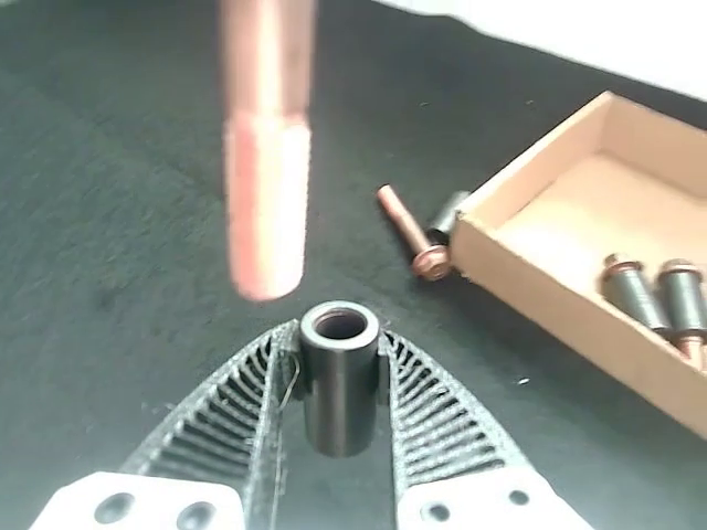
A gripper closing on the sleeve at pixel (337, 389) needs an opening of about 2 cm.
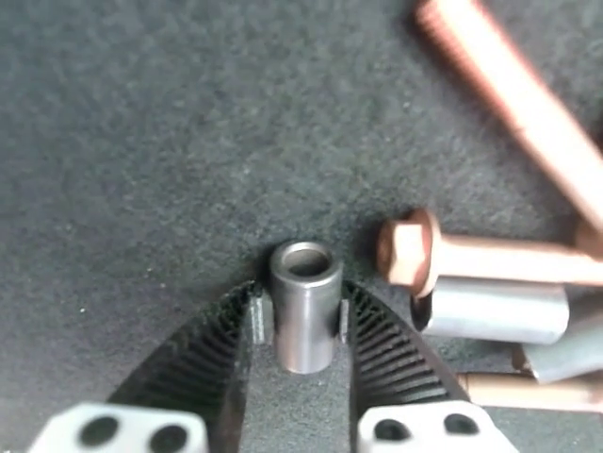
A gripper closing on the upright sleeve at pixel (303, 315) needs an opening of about 2 cm.
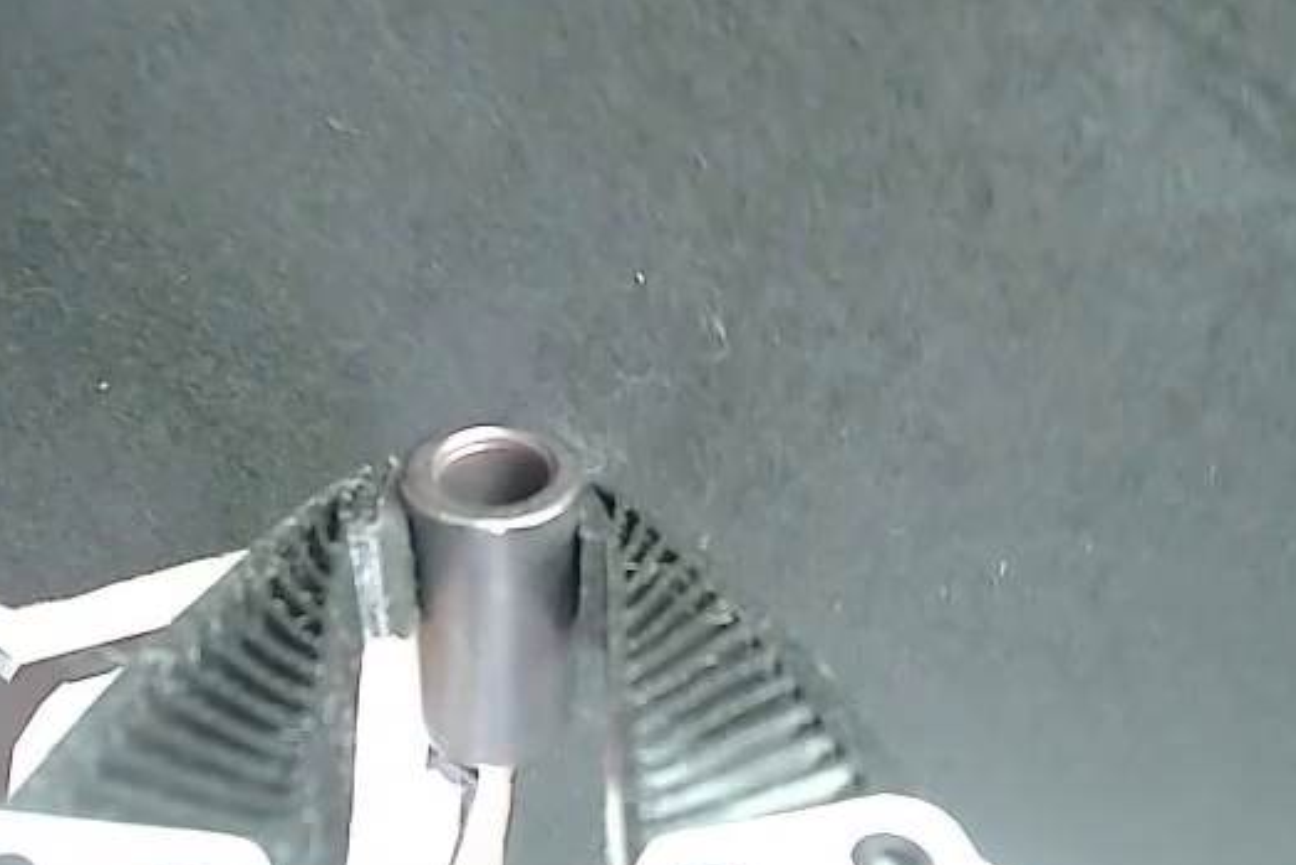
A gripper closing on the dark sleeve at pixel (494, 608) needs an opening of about 2 cm.
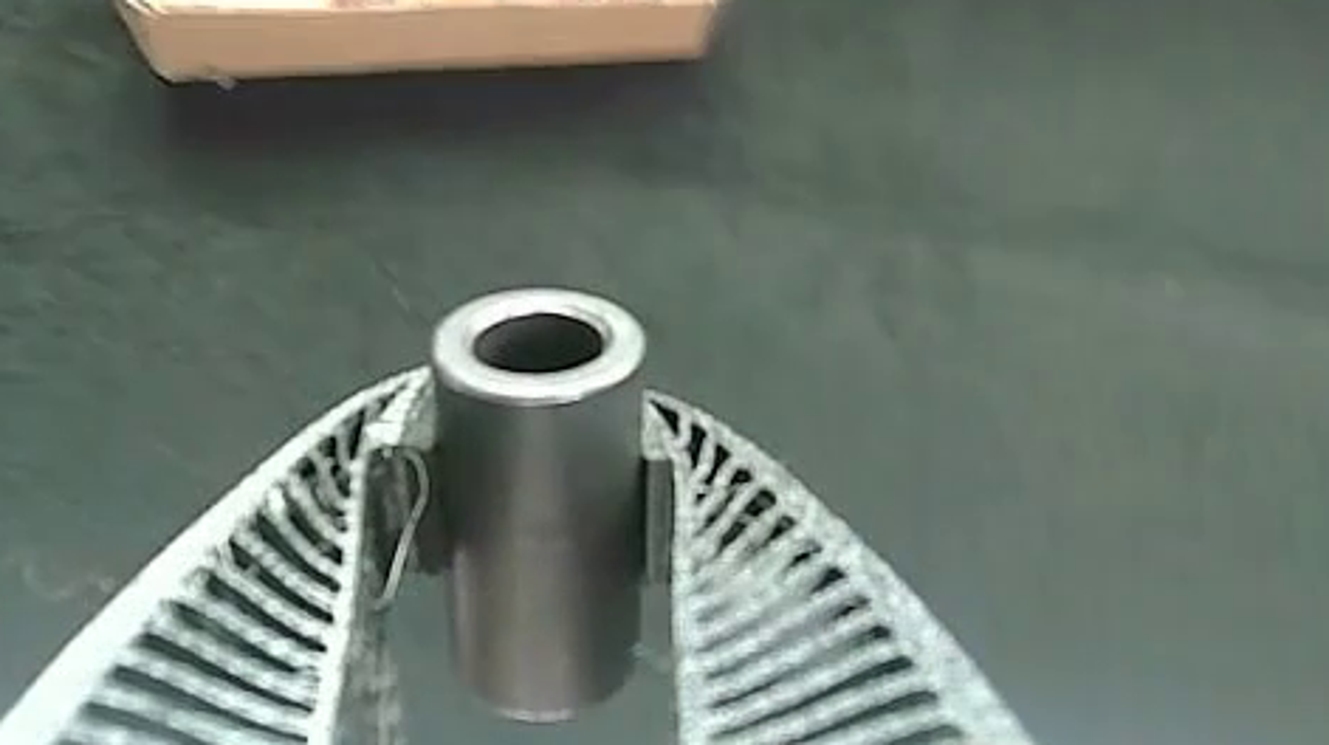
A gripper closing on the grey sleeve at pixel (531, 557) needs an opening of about 2 cm.
